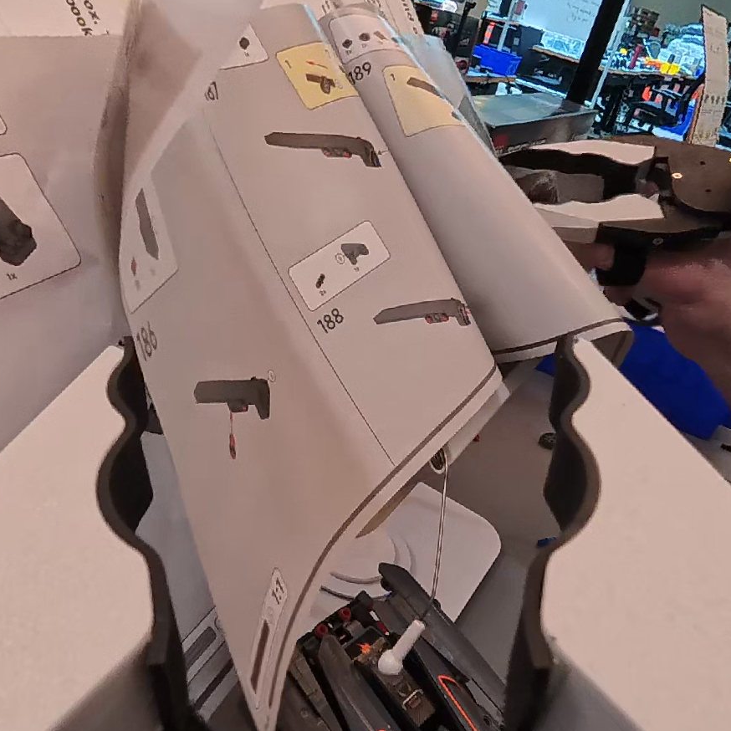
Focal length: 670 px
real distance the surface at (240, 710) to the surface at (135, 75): 0.256 m
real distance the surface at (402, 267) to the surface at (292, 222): 0.059 m
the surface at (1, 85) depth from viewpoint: 0.190 m
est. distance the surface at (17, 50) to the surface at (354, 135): 0.144 m
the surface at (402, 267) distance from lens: 0.300 m
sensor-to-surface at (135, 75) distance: 0.201 m
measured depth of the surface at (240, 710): 0.292 m
